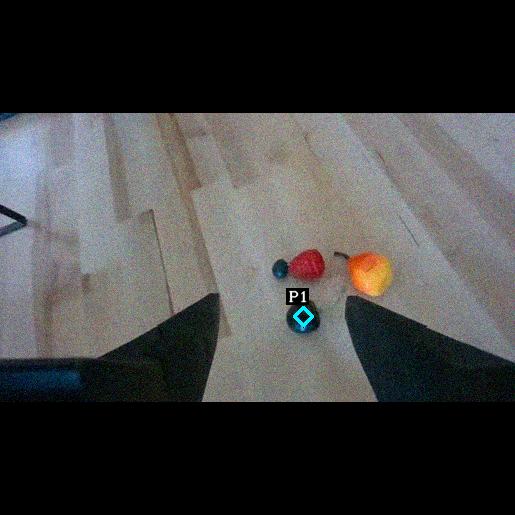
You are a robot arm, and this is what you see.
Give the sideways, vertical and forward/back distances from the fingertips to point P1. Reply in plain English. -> Relative to the jaws and in their own frame, point P1 is 2.1 cm to the right, 4.7 cm down and 6.5 cm forward.
